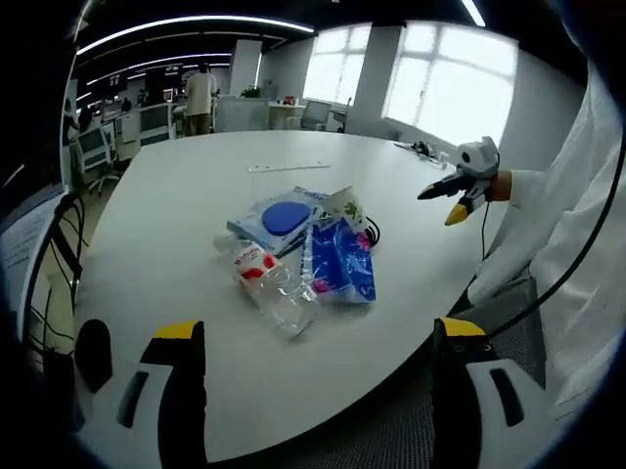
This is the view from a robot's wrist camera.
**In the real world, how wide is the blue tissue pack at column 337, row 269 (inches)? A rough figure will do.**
I'd say 4 inches.

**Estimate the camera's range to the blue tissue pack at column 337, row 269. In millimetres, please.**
It's 272 millimetres away.

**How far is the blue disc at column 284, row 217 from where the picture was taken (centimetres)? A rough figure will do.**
Depth: 38 centimetres.

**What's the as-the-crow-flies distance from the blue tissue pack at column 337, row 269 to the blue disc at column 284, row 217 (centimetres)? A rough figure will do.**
Close to 16 centimetres.

